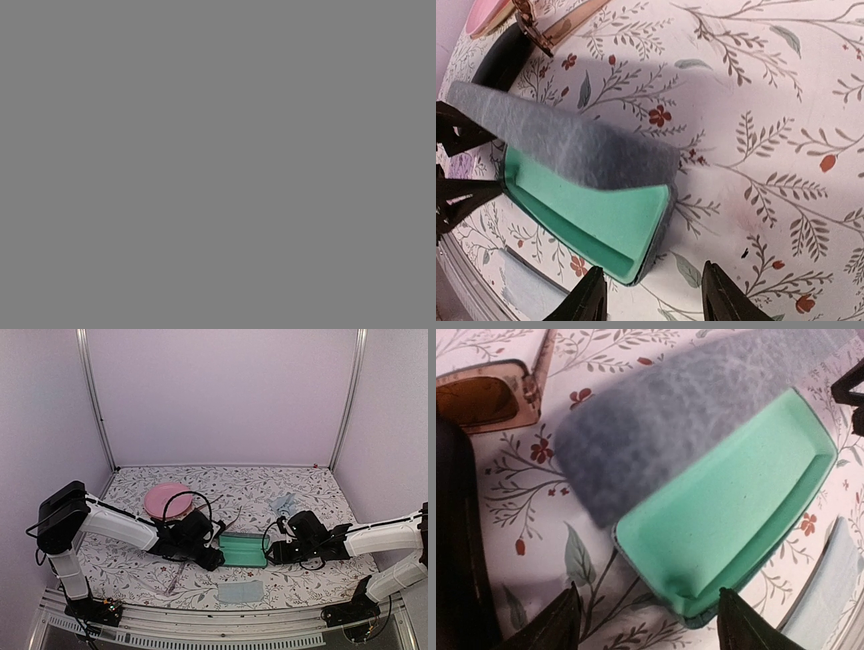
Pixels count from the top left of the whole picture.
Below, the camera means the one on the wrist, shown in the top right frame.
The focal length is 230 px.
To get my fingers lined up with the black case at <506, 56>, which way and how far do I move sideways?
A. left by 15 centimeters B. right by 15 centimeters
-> A
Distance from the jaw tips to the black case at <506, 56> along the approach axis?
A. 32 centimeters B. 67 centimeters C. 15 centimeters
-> C
